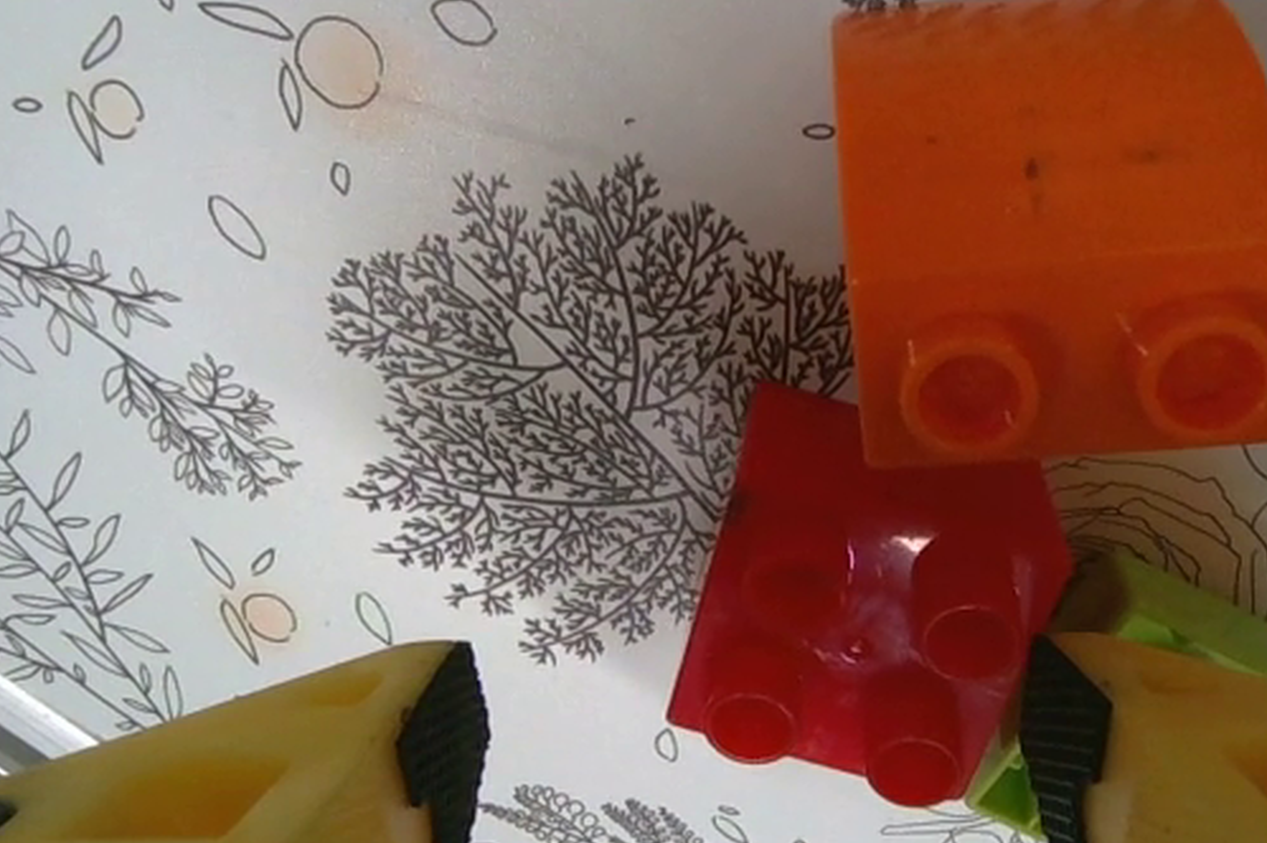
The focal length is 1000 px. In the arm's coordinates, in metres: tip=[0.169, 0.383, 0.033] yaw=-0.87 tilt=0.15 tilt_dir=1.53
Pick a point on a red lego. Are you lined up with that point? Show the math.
Red lego: pixel (877, 597)
Going straight down, the gripper lands at: (756, 684)
Offset right in the image ~ 0.011 m
Offset up in the image ~ 0.009 m
Image right, in the arm's axes = (cos(yaw), sin(yaw)) = (cos(-0.87), sin(-0.87)) = (0.645, -0.764)
Image up, in the arm's axes = (-sin(yaw), cos(yaw)) = (0.764, 0.645)
Move = offset right * image right + offset up * image up = 0.011 * (0.645, -0.764) + 0.009 * (0.764, 0.645) = (0.014, -0.003) m
Target = tip + move = (0.169, 0.383) + (0.014, -0.003) = (0.183, 0.380) m
Distance to move = sqrt(0.014**2 + (-0.003)**2) = 0.014 m
Lined up (within 0.02 m)? 0.014 < 0.02, so yes
